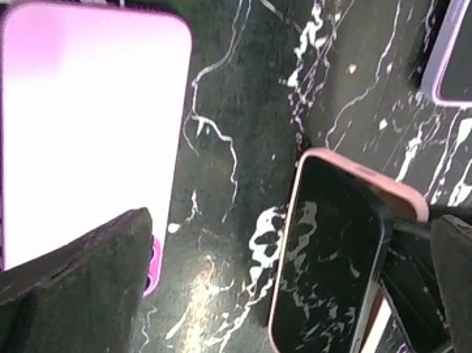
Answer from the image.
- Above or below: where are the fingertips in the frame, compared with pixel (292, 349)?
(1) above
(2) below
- (1) above
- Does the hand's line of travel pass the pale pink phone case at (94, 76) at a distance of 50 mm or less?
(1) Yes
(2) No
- (2) No
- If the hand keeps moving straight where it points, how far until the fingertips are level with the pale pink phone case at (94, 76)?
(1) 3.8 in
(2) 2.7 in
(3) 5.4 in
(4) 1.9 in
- (2) 2.7 in
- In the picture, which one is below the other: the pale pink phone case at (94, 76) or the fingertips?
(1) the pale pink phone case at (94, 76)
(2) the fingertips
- (2) the fingertips
